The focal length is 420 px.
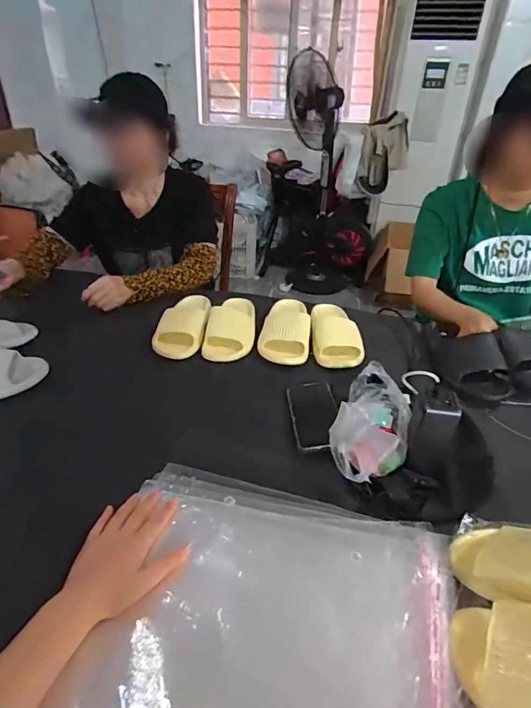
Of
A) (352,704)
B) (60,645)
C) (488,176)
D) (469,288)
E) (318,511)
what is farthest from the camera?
(469,288)

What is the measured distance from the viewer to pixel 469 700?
367 millimetres

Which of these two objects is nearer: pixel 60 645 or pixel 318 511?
pixel 60 645

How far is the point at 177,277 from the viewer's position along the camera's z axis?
116.8cm

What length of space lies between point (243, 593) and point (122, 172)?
1.284 metres

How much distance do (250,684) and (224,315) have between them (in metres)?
0.681

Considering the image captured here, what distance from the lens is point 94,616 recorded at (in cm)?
41.9

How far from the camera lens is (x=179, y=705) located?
1.183 feet

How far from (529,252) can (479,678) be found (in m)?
1.049

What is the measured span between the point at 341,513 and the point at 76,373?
71.5 cm

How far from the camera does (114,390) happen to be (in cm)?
104.7

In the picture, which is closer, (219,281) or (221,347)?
(221,347)

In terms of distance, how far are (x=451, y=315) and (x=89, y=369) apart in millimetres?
865

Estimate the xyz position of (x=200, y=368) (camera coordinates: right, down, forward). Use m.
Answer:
(-0.136, 0.030, 0.866)

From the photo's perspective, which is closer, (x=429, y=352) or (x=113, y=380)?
(x=429, y=352)

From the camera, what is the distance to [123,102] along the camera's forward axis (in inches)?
47.29

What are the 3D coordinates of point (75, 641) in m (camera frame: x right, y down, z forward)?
(-0.183, 0.277, 0.401)

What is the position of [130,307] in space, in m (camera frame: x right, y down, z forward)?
(-0.356, -0.123, 1.098)

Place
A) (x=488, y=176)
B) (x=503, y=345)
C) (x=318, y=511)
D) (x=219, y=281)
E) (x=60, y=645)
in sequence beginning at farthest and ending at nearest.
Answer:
(x=219, y=281) → (x=488, y=176) → (x=503, y=345) → (x=318, y=511) → (x=60, y=645)

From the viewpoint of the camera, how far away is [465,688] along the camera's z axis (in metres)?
0.375

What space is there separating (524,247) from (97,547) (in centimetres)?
118.6

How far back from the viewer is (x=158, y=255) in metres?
1.376

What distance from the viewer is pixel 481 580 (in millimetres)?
438
